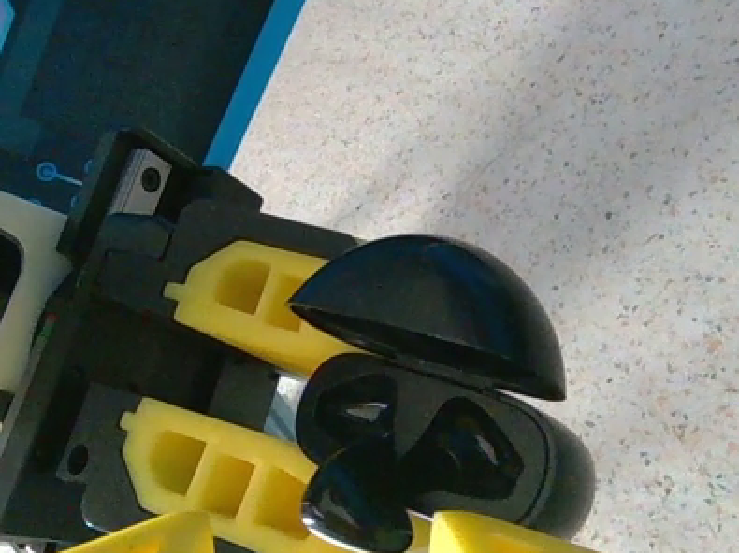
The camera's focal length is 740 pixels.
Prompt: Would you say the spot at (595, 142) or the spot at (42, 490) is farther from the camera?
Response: the spot at (595, 142)

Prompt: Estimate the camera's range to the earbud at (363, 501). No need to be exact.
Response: about 105 mm

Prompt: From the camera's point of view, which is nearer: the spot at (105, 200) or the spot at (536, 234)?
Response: the spot at (105, 200)

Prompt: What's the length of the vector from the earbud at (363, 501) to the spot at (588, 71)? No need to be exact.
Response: about 315 mm

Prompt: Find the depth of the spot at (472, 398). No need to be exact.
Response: about 110 mm

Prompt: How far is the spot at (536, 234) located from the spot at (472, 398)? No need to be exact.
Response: about 267 mm

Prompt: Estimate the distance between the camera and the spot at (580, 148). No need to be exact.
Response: about 360 mm

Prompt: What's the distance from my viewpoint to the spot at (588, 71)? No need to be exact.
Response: about 369 mm

